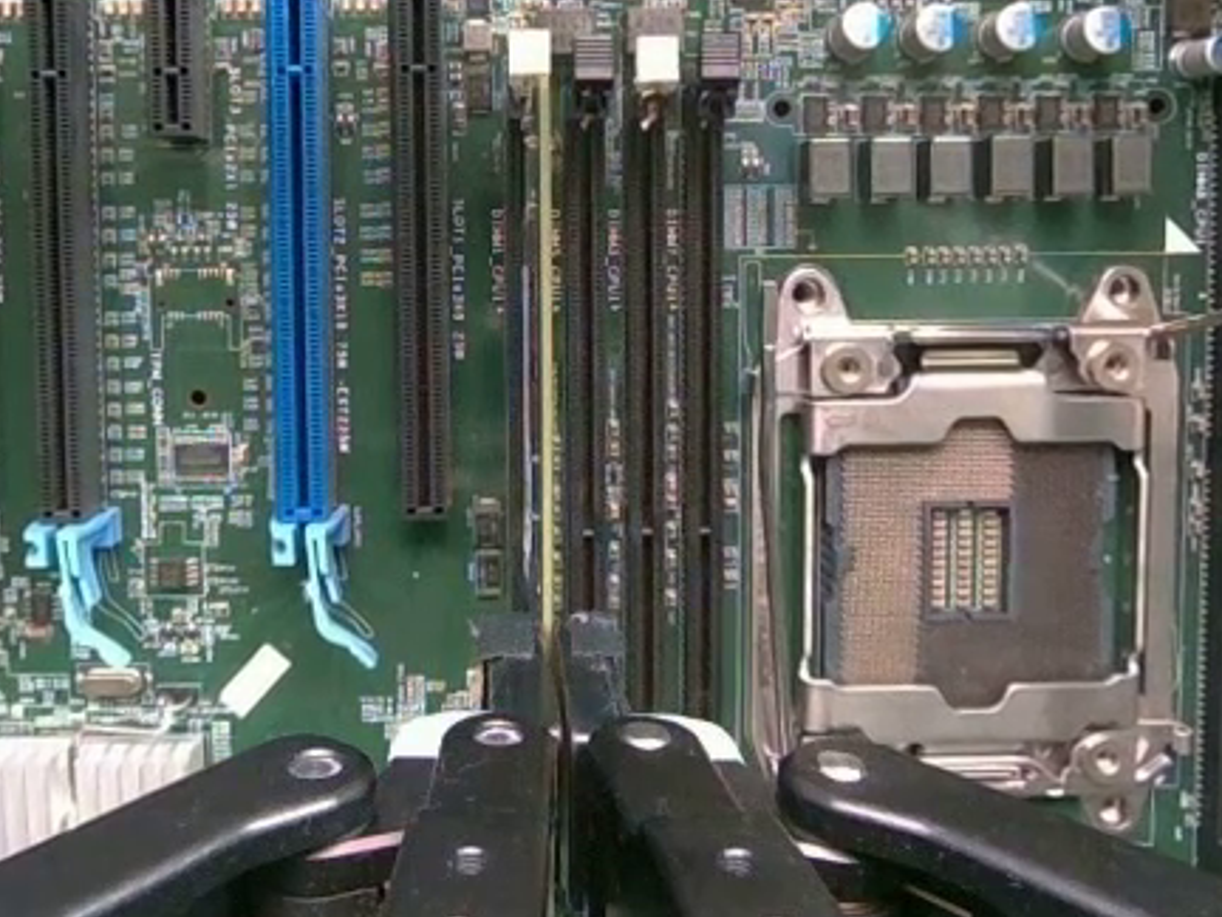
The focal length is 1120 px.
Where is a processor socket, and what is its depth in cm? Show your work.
Pixel: (971, 550)
Edges: (800, 553), (1176, 543)
Size in pixels = √((1176 - 800)² + (553 - 543)²) = 376 px
Physical size ≈ 6.8 cm
Distance = focal length × physical size / size in pixels = 1120 × 6.8 / 376 = 20.3 cm
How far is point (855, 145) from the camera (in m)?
0.194
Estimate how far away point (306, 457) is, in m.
0.192
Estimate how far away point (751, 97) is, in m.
0.195
